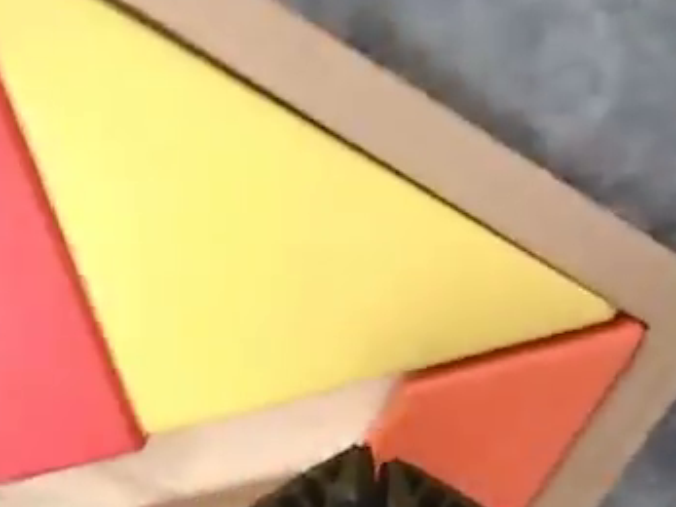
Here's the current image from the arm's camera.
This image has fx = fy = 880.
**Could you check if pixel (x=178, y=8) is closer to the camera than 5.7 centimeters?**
nope

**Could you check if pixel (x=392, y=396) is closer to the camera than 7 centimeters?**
nope

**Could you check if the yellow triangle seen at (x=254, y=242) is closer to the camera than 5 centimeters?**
nope

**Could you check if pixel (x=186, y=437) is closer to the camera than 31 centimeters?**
yep

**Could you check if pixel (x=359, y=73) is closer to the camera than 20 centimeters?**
yep

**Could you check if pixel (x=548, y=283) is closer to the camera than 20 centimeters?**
yep

